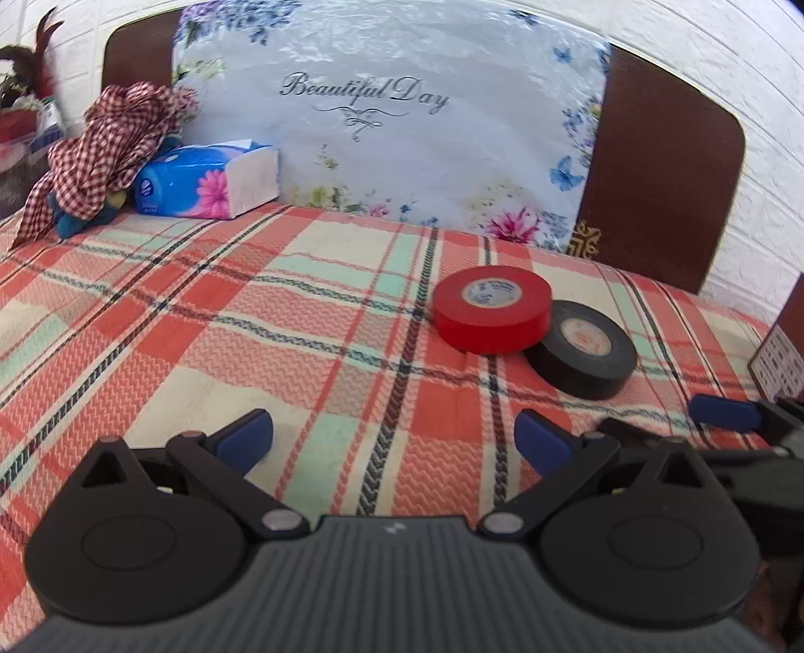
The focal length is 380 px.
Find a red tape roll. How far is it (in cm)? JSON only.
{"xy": [492, 309], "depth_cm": 20.2}
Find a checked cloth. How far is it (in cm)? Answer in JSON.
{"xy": [146, 329], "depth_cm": 18.0}
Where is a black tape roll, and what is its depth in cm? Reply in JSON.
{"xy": [584, 356], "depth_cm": 19.4}
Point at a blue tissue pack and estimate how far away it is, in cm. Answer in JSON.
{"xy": [221, 180], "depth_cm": 29.1}
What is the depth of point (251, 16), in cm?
27.7
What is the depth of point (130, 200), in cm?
31.1
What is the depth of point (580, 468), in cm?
7.5
